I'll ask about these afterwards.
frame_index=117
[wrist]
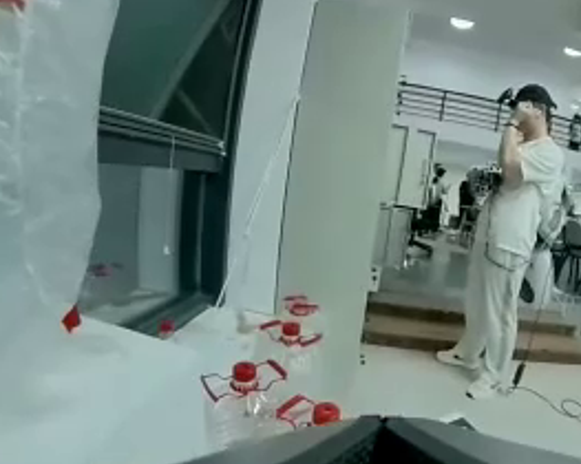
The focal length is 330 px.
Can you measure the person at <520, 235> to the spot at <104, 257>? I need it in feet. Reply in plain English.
Estimated: 6.5 feet.
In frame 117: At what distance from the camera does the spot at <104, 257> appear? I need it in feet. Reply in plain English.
I'd estimate 4.7 feet.
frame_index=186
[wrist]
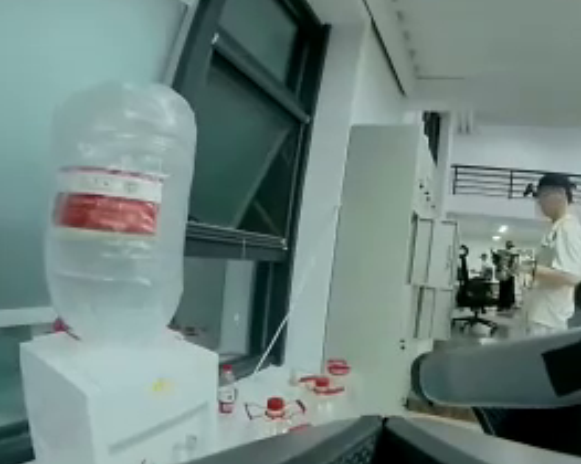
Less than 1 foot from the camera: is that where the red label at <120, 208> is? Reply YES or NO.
NO
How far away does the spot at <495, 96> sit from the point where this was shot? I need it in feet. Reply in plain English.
Roughly 8.4 feet from the viewpoint.
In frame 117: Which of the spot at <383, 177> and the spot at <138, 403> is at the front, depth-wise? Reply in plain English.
The spot at <138, 403> is closer.
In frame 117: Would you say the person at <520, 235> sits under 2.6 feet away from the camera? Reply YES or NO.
NO
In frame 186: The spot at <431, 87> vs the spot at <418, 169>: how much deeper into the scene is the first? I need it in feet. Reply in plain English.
Approximately 3.8 feet.
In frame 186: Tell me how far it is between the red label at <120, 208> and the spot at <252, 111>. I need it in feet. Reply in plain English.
Close to 4.5 feet.
